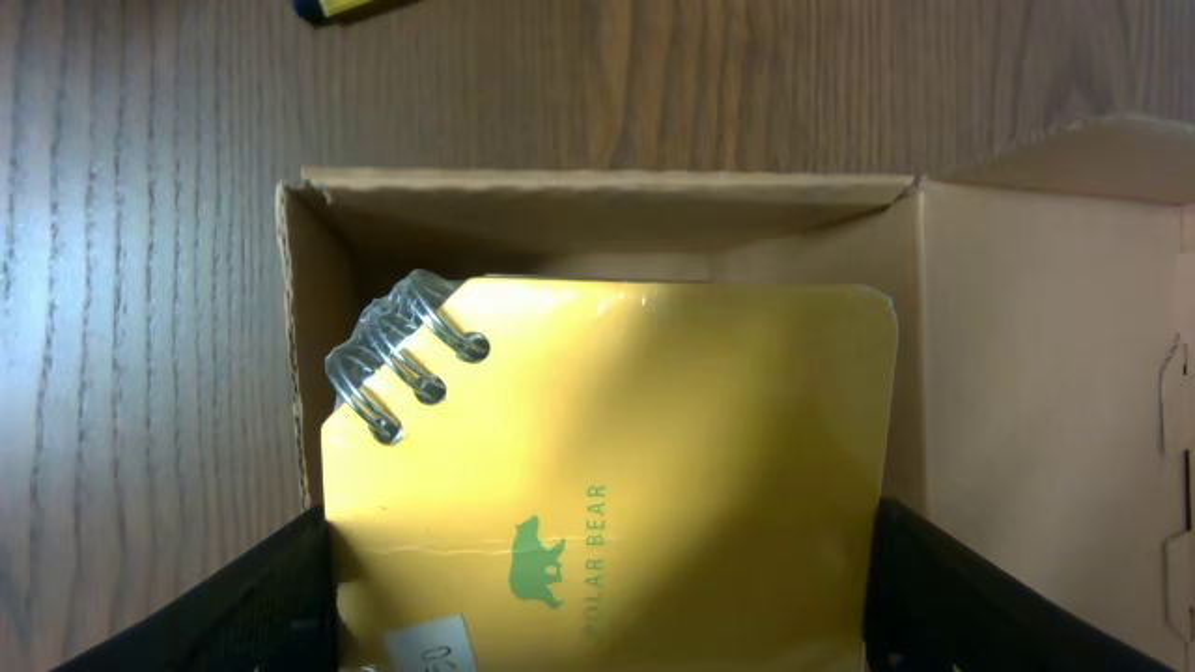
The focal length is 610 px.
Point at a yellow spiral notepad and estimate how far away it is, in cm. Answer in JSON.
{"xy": [600, 504], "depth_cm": 7.9}
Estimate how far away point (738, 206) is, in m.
0.139
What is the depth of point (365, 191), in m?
0.109
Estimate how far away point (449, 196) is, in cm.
11.6
